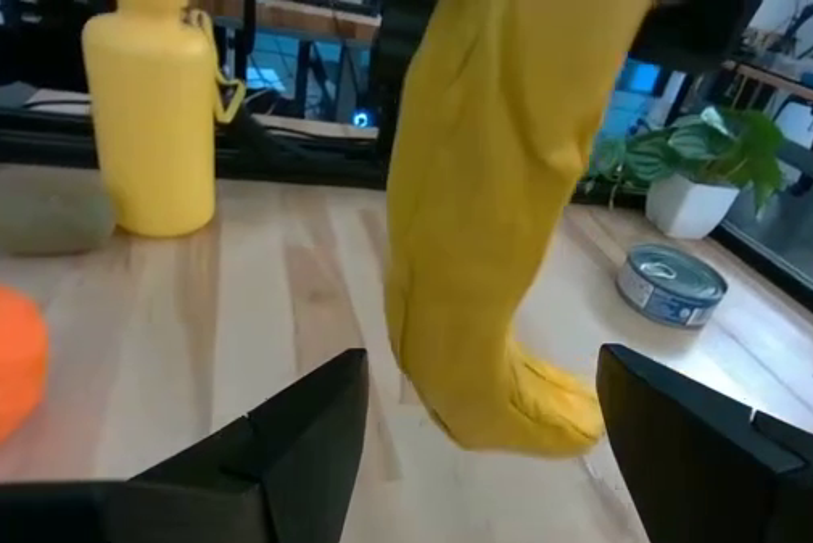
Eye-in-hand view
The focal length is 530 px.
1. With the gripper opened to 5 inches, will the blue-labelled metal tin fit between the fingers? (yes/no)
yes
2. i need the depth for the plant located at (x=717, y=147)
[inches] Round it.
21 inches
